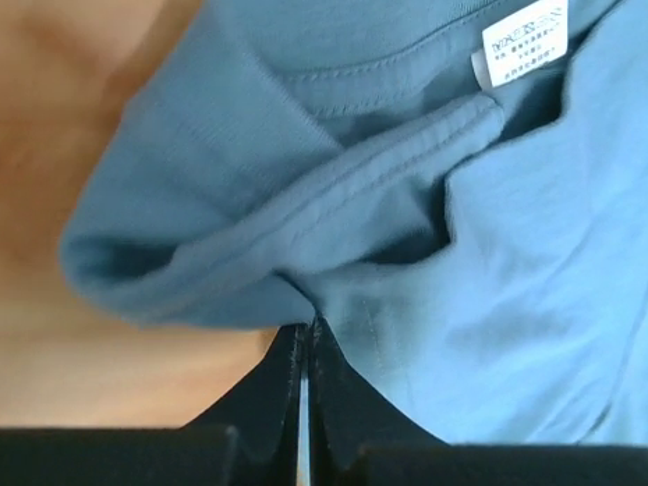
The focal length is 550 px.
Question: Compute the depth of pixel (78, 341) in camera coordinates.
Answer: 4.9 inches

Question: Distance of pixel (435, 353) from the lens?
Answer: 7.3 inches

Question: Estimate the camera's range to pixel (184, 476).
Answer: 1.2 inches

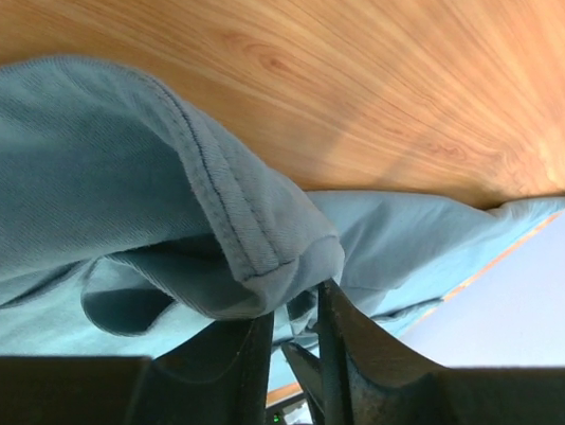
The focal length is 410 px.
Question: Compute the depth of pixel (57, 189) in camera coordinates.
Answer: 4.0 inches

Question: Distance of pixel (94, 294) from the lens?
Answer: 5.5 inches

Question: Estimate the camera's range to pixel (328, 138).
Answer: 6.2 inches

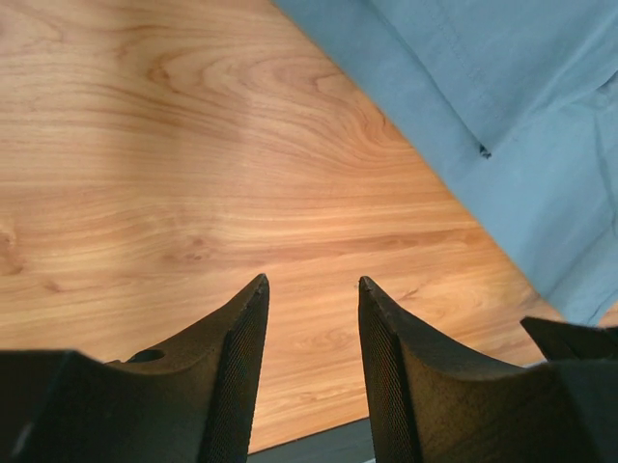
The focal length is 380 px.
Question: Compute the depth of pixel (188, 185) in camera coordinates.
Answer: 7.7 inches

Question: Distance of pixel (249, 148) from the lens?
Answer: 7.7 inches

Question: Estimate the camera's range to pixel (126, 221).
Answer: 7.6 inches

